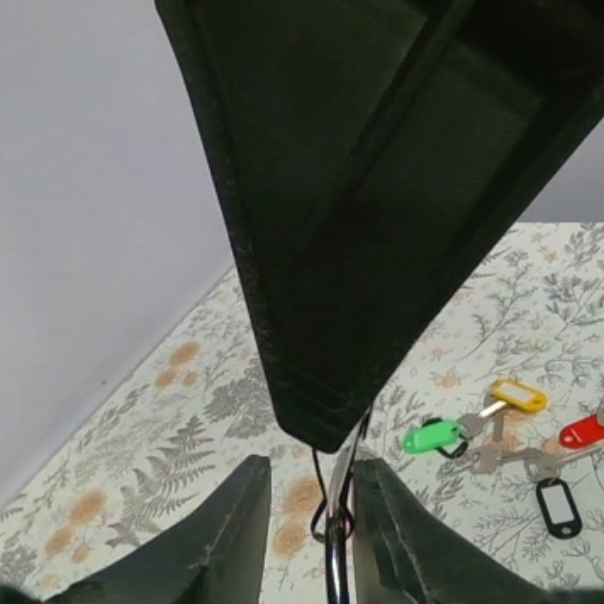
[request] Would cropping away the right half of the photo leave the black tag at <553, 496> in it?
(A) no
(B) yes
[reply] A
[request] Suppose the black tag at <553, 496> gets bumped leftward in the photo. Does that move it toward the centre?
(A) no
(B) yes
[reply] B
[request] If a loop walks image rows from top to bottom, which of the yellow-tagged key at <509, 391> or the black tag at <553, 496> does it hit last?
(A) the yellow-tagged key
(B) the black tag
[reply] B
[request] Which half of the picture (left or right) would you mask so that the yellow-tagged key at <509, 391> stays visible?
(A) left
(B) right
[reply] A
